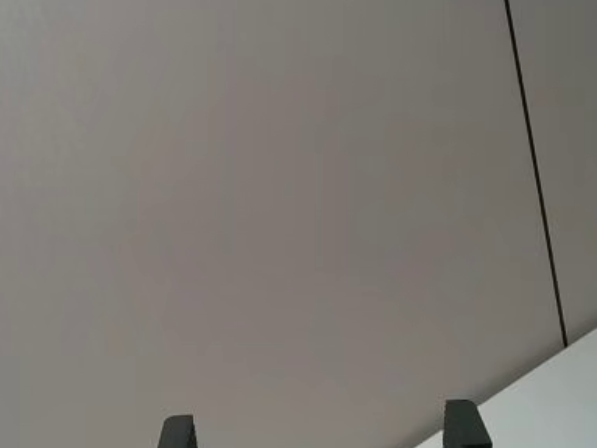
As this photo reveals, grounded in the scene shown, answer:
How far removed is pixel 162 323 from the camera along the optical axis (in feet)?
1.229

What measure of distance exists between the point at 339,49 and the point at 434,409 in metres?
0.293

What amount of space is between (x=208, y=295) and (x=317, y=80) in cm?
15.6

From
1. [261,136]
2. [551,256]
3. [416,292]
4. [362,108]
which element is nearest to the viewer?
[261,136]

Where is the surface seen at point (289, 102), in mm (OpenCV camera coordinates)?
(-6, -78, 395)

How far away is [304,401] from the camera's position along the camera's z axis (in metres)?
0.435

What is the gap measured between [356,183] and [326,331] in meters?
0.107

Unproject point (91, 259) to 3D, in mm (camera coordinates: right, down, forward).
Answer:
(-119, 21, 347)

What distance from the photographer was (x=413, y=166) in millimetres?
452

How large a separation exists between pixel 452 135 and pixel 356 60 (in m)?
0.102

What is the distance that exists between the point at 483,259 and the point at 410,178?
0.347 ft

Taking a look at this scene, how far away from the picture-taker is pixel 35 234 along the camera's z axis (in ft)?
1.084

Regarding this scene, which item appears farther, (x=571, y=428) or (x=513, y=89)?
(x=513, y=89)

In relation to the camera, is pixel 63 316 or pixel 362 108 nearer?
pixel 63 316

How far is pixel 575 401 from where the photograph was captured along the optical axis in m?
0.418

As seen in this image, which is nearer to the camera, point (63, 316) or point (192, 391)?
point (63, 316)

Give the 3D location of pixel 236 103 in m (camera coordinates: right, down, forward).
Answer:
(-0.038, -0.073, 0.377)

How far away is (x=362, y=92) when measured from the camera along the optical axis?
42.0 cm

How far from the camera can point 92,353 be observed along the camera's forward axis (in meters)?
0.355

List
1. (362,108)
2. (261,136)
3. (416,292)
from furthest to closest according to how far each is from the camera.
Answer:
(416,292) > (362,108) > (261,136)

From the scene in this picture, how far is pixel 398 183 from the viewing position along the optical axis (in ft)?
1.468

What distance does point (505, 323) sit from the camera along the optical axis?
0.526 metres

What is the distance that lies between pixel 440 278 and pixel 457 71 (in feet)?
0.517
